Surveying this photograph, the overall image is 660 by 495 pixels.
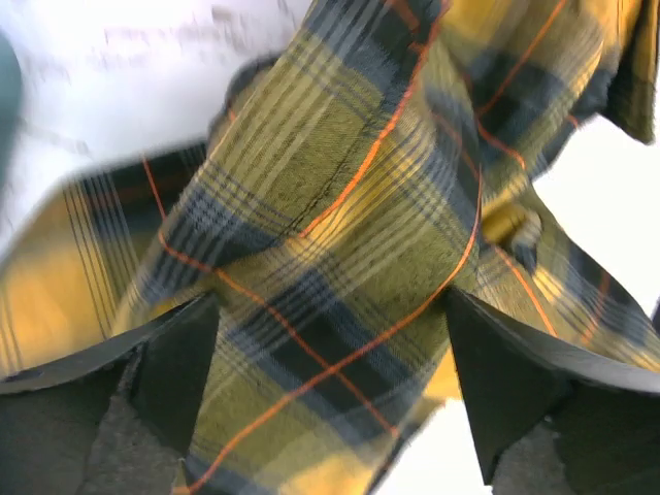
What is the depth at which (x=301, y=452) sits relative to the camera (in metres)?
0.175

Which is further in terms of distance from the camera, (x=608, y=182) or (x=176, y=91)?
(x=608, y=182)

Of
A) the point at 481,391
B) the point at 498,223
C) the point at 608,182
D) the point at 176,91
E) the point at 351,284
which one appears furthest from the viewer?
the point at 608,182

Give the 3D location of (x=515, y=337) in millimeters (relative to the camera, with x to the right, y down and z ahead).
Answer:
(44, 22, 98)

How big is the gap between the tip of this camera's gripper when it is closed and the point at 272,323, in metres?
0.023

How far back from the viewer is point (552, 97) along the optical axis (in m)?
0.178

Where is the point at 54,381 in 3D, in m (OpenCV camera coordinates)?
(-0.049, 0.023, 0.069)

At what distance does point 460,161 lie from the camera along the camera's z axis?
5.57 inches

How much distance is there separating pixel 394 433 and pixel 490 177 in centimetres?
12.0

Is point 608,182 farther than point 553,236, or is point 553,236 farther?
point 608,182

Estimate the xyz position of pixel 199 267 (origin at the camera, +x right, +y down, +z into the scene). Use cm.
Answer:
(-4.6, 0.6, 13.6)

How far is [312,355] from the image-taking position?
0.507ft

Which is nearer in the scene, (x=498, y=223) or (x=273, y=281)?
(x=273, y=281)

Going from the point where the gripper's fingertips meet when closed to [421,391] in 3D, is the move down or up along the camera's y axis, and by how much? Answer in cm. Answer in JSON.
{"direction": "down", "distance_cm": 3.9}

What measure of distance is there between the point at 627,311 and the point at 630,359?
2.3 centimetres

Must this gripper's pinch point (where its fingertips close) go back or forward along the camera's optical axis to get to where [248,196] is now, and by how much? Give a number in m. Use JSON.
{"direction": "back", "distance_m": 0.030}

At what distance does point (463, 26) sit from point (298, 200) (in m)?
0.156

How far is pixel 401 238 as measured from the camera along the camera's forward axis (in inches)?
5.29

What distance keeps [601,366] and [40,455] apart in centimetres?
9.9

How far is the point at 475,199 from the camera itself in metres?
0.147

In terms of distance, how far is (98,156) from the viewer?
253mm

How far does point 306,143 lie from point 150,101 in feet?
0.620

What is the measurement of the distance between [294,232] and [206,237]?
28 mm

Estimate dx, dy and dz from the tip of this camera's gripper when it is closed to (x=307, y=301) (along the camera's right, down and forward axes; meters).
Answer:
(-0.008, 0.000, -0.005)

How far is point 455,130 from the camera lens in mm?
144

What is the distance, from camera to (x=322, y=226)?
0.128 meters

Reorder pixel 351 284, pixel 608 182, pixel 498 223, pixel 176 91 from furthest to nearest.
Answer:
pixel 608 182, pixel 176 91, pixel 498 223, pixel 351 284
